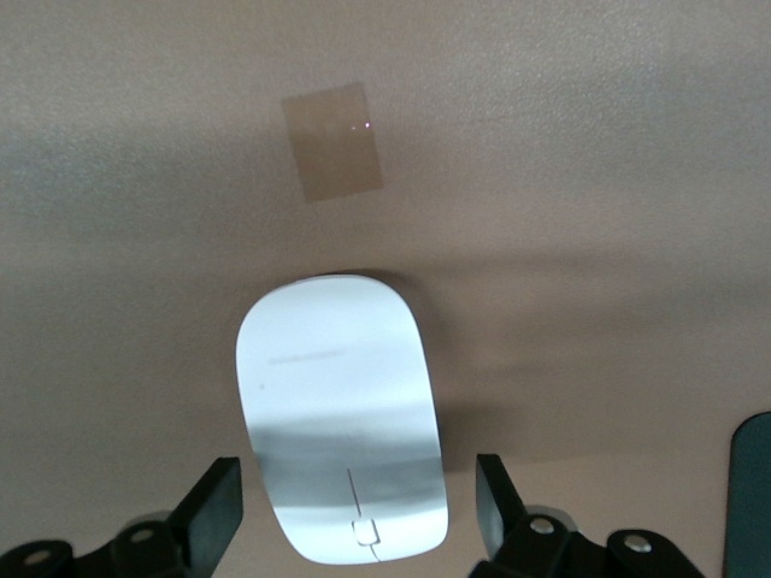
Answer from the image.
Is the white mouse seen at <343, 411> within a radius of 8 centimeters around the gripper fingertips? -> yes
